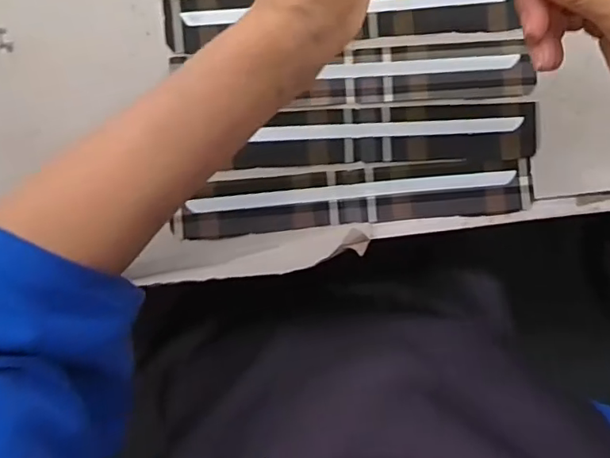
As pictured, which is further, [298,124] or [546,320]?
[546,320]

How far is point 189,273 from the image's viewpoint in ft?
1.344

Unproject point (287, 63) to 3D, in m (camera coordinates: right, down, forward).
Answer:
(-0.008, -0.078, 0.255)

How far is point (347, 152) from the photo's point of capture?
1.301 ft

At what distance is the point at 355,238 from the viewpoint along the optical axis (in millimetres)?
381

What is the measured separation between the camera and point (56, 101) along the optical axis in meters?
0.410

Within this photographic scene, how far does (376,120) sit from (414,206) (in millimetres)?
68

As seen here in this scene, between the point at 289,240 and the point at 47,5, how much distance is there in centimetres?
24.0

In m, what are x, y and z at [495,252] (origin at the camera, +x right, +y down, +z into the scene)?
(0.349, 0.041, 1.001)

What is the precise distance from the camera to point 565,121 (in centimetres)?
38.3

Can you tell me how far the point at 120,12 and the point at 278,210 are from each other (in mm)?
180

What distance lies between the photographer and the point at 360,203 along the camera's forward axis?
400 millimetres

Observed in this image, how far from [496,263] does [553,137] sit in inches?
25.72

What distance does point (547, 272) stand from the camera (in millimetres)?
977

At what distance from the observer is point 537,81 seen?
1.254 ft

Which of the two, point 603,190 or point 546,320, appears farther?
point 546,320

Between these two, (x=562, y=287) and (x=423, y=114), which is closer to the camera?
(x=423, y=114)

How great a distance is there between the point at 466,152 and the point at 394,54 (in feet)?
0.290

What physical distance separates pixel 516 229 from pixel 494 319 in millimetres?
499

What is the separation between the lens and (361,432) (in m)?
0.307

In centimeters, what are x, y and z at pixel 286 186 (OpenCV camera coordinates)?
(-1.2, -3.1, 40.5)
